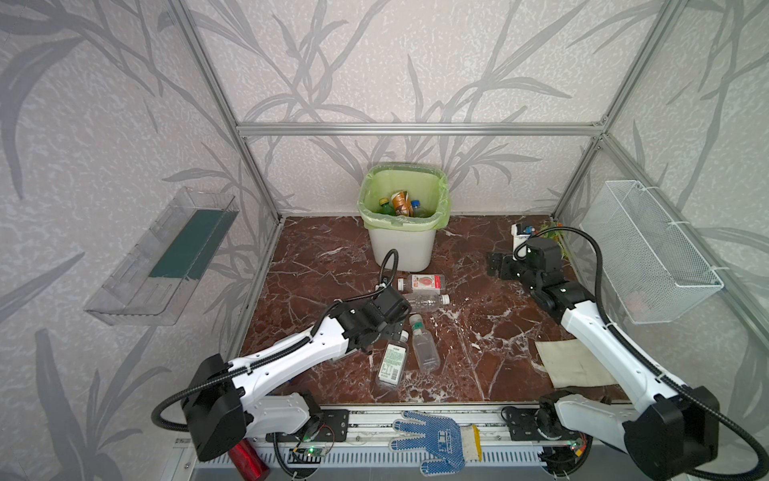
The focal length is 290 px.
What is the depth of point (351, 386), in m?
0.82
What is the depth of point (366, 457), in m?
0.71
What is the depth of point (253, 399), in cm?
42.5
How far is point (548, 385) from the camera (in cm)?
82.0
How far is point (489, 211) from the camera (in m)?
1.29
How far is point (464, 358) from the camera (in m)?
0.86
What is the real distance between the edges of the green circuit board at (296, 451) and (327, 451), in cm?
7.6
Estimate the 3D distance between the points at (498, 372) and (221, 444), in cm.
68.1
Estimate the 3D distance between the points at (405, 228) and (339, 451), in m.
0.58
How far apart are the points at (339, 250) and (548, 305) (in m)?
0.77
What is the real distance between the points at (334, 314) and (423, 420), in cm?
42.6
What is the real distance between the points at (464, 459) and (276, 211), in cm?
109.3
